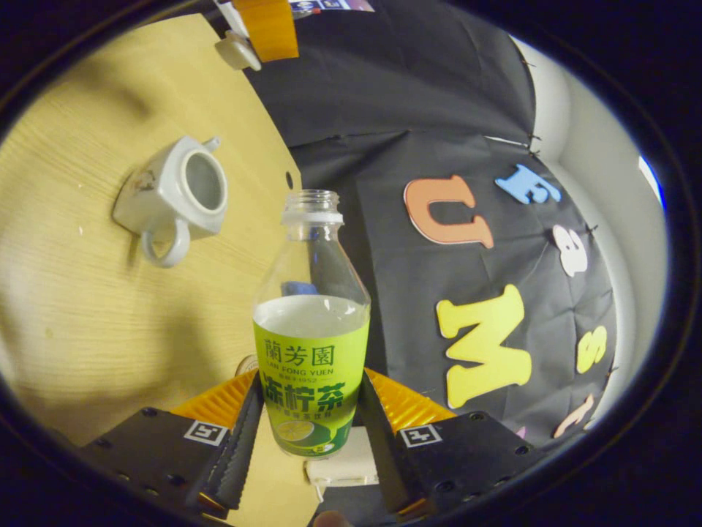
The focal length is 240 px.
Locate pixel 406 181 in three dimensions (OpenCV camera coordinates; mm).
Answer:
(212, -341, 800)

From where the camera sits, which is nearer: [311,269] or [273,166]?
[311,269]

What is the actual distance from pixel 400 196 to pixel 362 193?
0.434ft

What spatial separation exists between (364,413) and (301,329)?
71mm

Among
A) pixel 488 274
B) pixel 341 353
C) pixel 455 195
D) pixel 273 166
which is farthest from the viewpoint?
pixel 455 195

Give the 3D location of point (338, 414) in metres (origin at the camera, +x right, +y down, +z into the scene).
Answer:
(-0.003, 0.094, 0.104)

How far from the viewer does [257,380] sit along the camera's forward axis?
0.372ft

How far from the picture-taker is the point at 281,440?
0.105m

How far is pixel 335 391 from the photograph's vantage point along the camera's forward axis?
0.099m

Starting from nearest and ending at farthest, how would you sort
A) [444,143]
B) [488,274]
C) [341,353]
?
[341,353] → [488,274] → [444,143]

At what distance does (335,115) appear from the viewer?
0.761 m

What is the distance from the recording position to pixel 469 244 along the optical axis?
2.297ft

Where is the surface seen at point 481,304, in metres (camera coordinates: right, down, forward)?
(0.397, 0.132, 0.615)

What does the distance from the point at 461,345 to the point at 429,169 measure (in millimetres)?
725

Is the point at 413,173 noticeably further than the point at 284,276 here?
Yes

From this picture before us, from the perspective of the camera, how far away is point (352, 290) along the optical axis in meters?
0.107

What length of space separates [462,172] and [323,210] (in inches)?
38.18

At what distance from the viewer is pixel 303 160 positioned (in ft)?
2.778

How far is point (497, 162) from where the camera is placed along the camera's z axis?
0.893 m

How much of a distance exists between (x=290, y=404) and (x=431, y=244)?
2.224 feet

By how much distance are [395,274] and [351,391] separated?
56.0 cm

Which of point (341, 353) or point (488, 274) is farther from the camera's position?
point (488, 274)

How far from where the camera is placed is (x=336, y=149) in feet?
2.831
